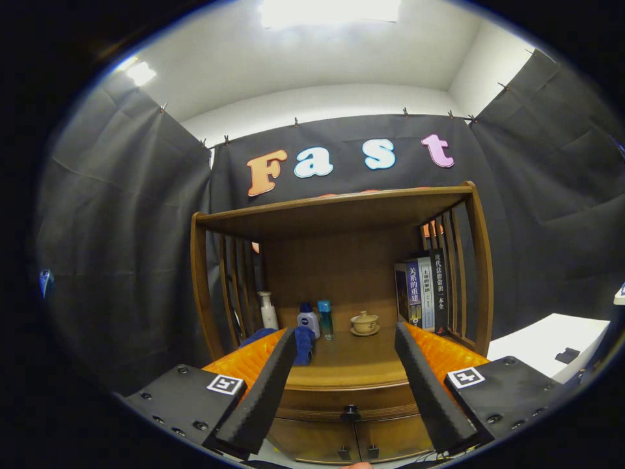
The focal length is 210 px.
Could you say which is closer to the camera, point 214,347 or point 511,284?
point 214,347

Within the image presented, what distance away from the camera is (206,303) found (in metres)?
0.379

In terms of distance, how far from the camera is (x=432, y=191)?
328 millimetres

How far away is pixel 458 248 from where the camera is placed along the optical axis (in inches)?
15.76

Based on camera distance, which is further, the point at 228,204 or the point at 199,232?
the point at 228,204

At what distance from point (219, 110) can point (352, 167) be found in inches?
67.56

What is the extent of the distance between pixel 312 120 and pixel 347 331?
1619 mm

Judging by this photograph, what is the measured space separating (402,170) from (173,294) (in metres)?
1.496

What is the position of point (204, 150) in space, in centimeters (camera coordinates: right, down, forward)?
(-84.3, -71.7, 130.5)

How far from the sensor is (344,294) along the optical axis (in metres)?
0.671

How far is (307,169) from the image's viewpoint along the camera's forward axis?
1.257 metres

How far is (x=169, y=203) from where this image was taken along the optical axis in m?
0.906

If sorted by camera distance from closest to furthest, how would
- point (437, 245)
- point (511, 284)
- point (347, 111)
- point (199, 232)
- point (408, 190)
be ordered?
1. point (408, 190)
2. point (199, 232)
3. point (437, 245)
4. point (511, 284)
5. point (347, 111)

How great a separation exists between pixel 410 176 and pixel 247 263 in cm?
107.0

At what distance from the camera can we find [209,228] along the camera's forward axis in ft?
1.479

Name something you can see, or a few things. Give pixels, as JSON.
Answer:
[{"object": "bright light panel", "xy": [330, 12]}, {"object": "white ceiling", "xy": [312, 66]}]

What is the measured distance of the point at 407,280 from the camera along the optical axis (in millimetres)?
466

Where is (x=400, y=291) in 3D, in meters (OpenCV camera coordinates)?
(0.254, 0.194, 0.555)
